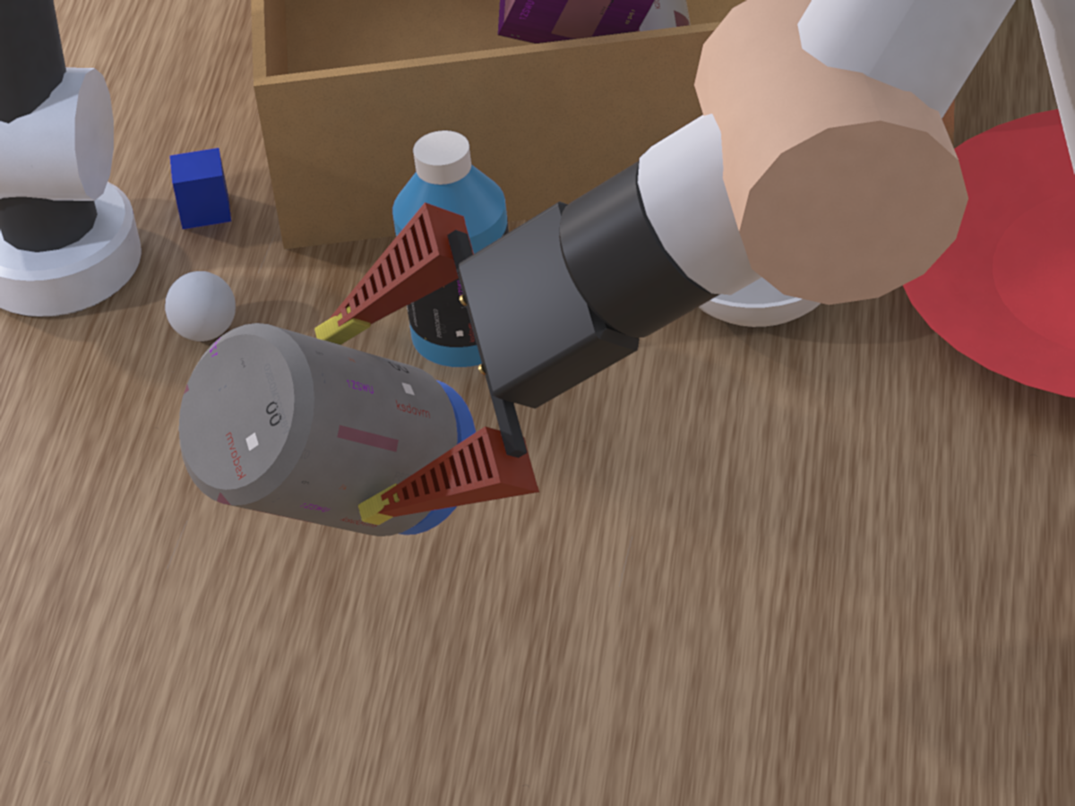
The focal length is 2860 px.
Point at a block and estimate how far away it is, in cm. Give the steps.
Location: (200, 188)
Edges: (194, 151), (206, 224)
Size in pixels = sqrt((206 - 194)^2 + (224 - 151)^2) = 74 px
Actual size: about 4.4 cm
Depth = focal length * actual size / size in pixels = 2860 * 4.4 / 74 = 170.1 cm
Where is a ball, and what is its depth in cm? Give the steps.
Location: (200, 305)
Edges: (166, 306), (235, 306)
Size in pixels = 235 - 166 = 69 px
Actual size: about 3.9 cm
Depth = focal length * actual size / size in pixels = 2860 * 3.9 / 69 = 161.7 cm
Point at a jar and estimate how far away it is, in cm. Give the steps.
Location: (313, 428)
Edges: (183, 398), (431, 460)
Size in pixels = sqrt((431 - 183)^2 + (460 - 398)^2) = 256 px
Actual size: about 11.4 cm
Depth = focal length * actual size / size in pixels = 2860 * 11.4 / 256 = 127.4 cm
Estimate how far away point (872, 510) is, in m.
1.496
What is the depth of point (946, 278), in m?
1.606
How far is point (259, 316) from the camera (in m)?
1.651
